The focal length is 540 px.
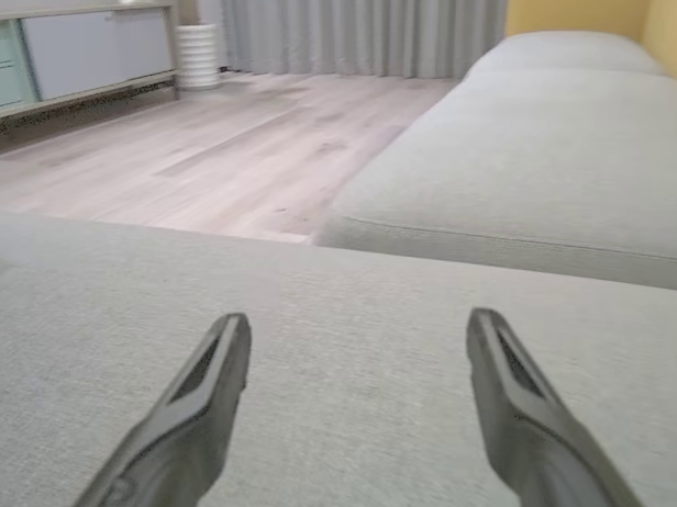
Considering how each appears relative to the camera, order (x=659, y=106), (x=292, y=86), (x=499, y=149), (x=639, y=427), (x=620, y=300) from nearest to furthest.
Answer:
(x=639, y=427) < (x=620, y=300) < (x=499, y=149) < (x=659, y=106) < (x=292, y=86)

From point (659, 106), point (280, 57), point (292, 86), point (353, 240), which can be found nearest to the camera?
point (353, 240)

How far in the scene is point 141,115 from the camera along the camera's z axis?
271.7 centimetres

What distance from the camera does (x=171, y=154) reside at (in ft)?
6.919

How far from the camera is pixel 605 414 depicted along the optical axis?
9.49 inches

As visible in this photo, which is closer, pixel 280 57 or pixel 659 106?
pixel 659 106

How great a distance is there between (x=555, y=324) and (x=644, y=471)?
0.382 ft

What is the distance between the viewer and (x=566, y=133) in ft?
2.505

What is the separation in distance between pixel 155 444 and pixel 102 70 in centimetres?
282.2

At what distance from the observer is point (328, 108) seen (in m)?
2.798

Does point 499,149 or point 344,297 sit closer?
point 344,297

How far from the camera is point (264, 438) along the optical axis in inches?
9.21

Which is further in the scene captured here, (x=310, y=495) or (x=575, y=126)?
(x=575, y=126)

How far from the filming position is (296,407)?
250 mm

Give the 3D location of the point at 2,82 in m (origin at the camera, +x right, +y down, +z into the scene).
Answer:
(-1.283, -0.652, 2.115)

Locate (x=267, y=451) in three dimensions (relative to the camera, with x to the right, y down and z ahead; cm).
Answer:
(-3.0, 8.5, 22.7)

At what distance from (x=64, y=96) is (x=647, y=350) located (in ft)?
8.437

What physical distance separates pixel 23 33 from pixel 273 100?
1212 millimetres

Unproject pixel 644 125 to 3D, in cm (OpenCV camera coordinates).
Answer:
(47.0, -19.7, 82.8)

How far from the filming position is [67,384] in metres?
0.274

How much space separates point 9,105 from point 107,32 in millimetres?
630

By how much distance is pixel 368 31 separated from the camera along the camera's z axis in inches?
142.39

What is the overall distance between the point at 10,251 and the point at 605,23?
2.592 meters
